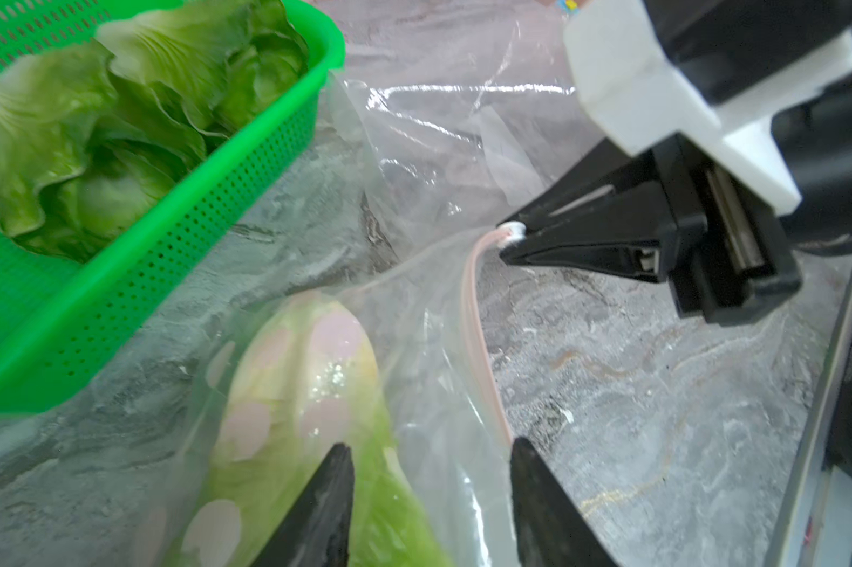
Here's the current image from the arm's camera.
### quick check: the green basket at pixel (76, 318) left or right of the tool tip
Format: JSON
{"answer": "left"}

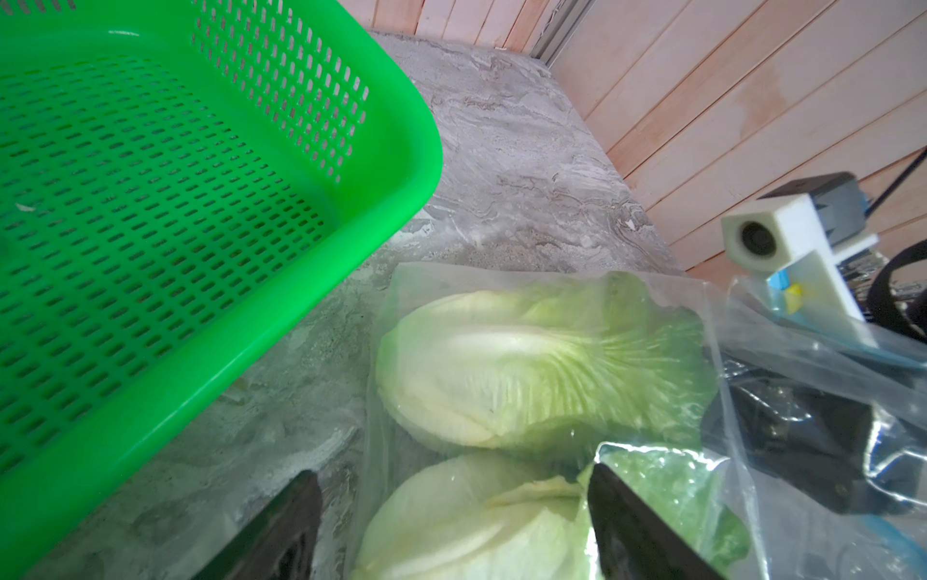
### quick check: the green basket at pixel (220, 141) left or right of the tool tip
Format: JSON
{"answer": "left"}

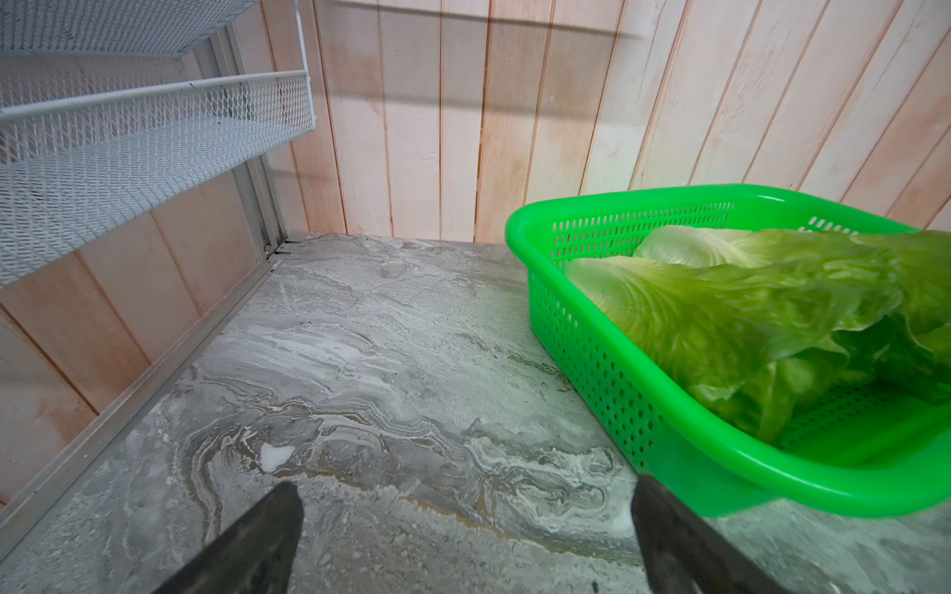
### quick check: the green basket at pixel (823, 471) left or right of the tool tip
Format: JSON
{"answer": "right"}

